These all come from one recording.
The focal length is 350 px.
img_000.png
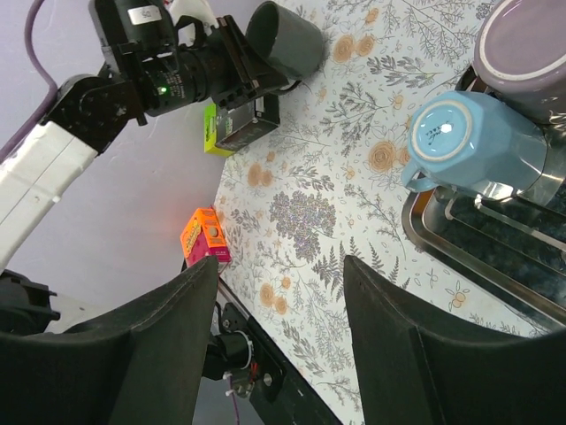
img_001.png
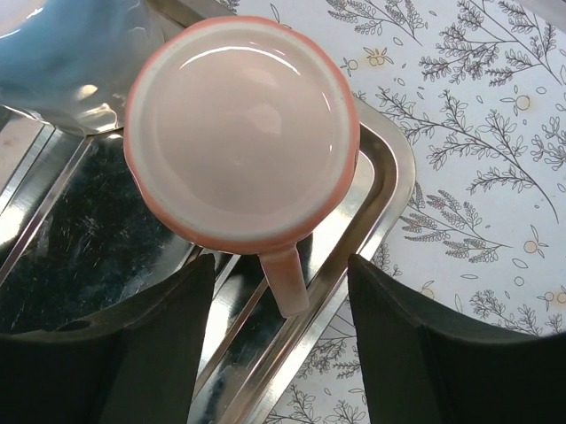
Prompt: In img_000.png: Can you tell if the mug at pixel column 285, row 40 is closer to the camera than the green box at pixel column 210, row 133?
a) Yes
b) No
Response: a)

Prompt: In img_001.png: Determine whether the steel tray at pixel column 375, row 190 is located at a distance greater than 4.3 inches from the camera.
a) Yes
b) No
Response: a)

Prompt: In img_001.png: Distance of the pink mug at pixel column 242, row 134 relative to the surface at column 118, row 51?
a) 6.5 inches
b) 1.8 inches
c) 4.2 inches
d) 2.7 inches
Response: d)

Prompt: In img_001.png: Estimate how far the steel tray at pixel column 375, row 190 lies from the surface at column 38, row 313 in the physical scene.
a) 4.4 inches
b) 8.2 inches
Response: b)

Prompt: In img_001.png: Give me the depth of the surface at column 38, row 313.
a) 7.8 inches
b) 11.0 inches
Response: a)

